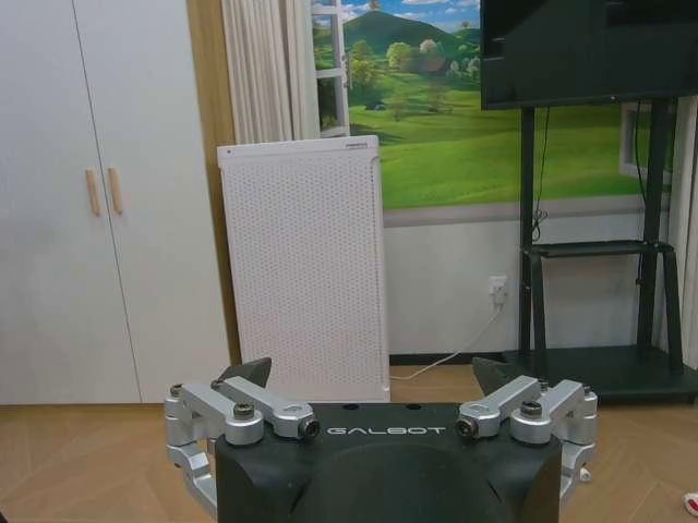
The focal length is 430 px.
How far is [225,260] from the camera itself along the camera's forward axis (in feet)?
5.28

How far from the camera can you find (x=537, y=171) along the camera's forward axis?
187.5 centimetres

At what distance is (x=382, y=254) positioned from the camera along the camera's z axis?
148.5 cm

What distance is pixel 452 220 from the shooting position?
1.95 meters

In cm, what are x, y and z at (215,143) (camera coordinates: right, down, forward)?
(-50.7, -46.2, 160.1)

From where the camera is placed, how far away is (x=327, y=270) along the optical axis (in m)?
1.52

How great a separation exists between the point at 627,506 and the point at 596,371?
0.66 m

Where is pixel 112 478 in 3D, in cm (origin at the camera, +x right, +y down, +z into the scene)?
(-77.0, 68.8, 137.5)

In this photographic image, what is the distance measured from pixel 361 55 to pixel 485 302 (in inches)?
48.97

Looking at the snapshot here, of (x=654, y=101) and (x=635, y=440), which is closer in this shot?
(x=635, y=440)

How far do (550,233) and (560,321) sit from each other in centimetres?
42.2

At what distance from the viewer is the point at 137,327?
1.66 m

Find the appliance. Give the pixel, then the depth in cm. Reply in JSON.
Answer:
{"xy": [303, 267], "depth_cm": 152.3}

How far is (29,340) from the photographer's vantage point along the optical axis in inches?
67.60

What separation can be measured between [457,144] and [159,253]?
4.293 ft

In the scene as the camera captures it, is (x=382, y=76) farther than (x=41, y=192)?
Yes

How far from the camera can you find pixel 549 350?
6.456 ft

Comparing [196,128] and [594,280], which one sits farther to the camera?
[594,280]
